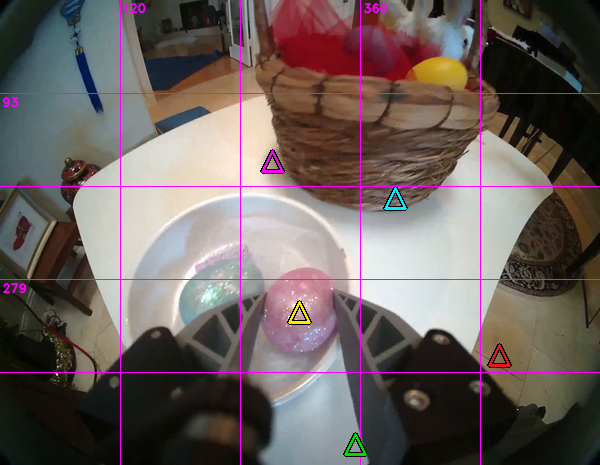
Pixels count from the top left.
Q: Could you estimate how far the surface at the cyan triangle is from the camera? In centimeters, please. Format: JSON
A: {"answer_cm": 21.6}
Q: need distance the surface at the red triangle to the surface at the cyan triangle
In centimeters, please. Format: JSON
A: {"answer_cm": 114.0}
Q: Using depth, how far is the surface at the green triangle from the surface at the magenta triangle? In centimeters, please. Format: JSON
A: {"answer_cm": 28.2}
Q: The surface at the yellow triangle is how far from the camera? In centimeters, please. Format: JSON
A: {"answer_cm": 10.7}
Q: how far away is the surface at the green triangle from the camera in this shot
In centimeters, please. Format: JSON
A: {"answer_cm": 11.8}
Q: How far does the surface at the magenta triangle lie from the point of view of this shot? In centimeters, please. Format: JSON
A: {"answer_cm": 28.3}
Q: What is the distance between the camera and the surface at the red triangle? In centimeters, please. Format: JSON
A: {"answer_cm": 81.9}
